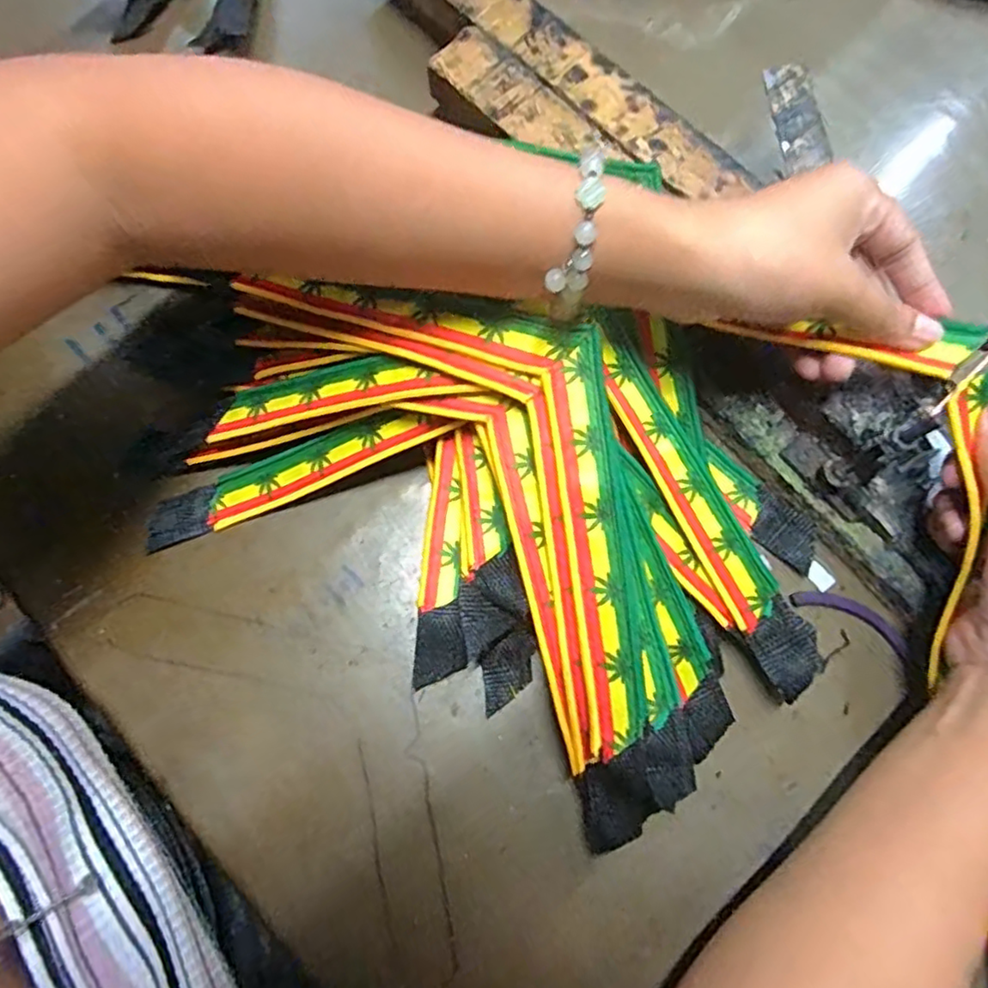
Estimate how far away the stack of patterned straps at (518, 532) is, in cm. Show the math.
Endpoints: (230, 284), (811, 679)
Actual size ≈ 33.6 cm
Apparent size = √((811 − 230)² + (679 − 284)²) = 703 px
Focal length ≈ 620 px
Depth = focal length × actual size ÷ apparent size = 620 × 33.6 ÷ 703 = 29.6 cm
